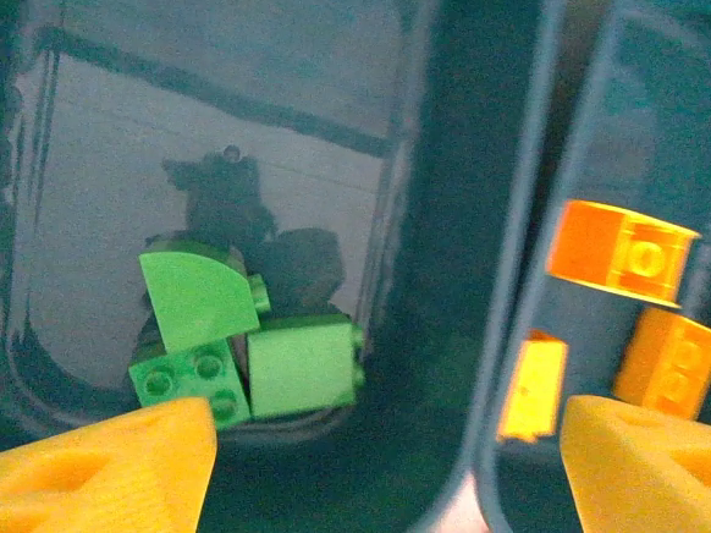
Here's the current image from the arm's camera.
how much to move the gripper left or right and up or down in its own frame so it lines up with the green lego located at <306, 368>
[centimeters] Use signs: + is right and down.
-2.9, 4.6

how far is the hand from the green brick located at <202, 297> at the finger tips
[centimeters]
7.9

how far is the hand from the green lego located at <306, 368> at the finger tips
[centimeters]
8.8

